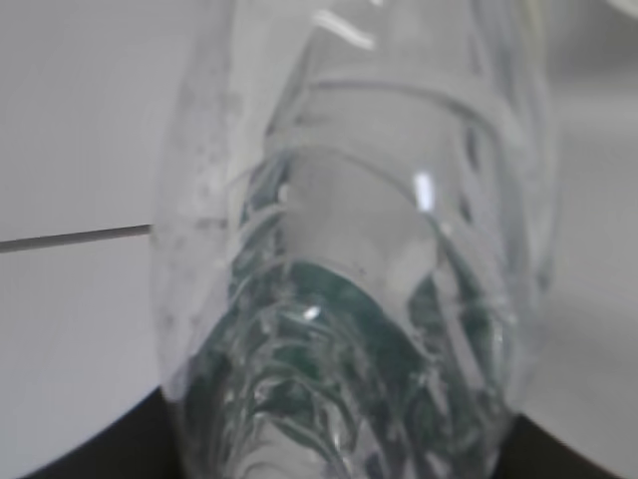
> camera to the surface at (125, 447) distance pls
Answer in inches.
3 inches
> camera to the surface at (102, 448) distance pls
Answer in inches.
3 inches
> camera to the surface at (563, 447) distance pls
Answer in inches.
3 inches
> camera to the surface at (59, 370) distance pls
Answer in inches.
14 inches
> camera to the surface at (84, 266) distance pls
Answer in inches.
14 inches
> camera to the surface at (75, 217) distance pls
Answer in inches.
14 inches
